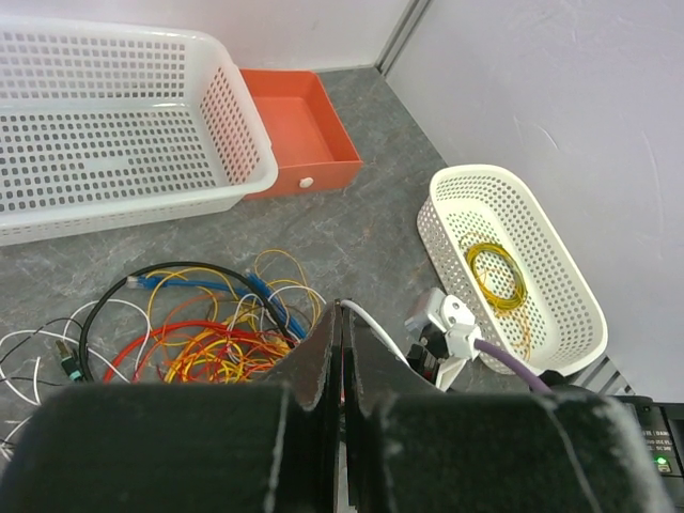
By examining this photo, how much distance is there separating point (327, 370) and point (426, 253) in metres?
0.63

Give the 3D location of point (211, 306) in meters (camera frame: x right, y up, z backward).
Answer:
(-0.166, -0.058, -0.507)

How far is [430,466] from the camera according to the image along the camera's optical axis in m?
0.03

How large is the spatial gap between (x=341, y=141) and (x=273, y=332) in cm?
33.1

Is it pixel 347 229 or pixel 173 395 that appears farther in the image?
pixel 347 229

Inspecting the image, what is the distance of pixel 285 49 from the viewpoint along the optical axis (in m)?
0.74

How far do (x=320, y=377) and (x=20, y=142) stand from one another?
0.59 m

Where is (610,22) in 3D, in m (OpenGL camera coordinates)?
(0.376, 0.337, -0.593)

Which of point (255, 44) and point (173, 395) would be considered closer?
point (173, 395)

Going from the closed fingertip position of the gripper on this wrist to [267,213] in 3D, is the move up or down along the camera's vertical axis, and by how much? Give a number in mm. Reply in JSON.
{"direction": "up", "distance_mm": 83}

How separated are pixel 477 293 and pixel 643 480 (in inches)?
22.66

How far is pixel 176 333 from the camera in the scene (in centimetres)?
47.7

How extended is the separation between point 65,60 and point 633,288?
88.8cm

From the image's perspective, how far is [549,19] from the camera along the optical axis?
65.0 centimetres

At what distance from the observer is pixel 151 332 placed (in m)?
0.46

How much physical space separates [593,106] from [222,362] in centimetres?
65.5

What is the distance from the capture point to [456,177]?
71.2 cm

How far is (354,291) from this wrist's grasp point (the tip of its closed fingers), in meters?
0.46

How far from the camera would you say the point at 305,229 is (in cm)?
61.8

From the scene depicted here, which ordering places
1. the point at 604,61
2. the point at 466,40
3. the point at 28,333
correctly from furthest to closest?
the point at 466,40, the point at 604,61, the point at 28,333

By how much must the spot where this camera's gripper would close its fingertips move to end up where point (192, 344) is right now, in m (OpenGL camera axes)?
(-0.174, -0.080, -0.323)

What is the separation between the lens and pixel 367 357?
0.09 m

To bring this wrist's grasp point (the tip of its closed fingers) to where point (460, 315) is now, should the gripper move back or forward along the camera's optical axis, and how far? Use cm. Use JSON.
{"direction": "forward", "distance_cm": 16.2}

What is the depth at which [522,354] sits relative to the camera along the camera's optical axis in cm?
67.2

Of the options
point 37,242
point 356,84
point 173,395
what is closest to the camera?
point 173,395

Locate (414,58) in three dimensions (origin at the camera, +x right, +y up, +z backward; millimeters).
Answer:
(137, 413, -861)
